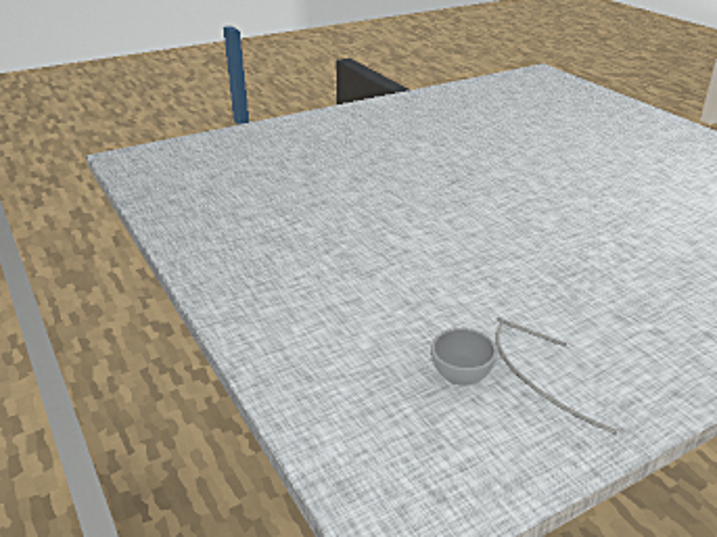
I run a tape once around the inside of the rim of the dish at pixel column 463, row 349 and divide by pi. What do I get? 7 cm.
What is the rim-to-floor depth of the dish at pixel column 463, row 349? 3 cm.
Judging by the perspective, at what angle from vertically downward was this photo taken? 57 degrees.
